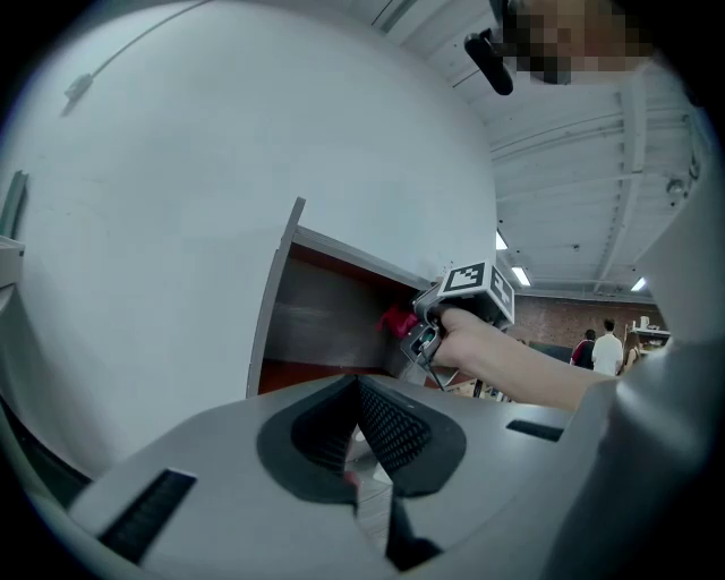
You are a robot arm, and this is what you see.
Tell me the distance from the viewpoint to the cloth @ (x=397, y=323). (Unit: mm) approx. 316 mm
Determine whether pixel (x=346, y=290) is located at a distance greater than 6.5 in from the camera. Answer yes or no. yes
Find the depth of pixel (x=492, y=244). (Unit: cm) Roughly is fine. approx. 79 cm
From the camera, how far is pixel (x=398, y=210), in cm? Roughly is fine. approx. 45 cm
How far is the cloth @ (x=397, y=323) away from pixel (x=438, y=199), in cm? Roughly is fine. approx. 49 cm
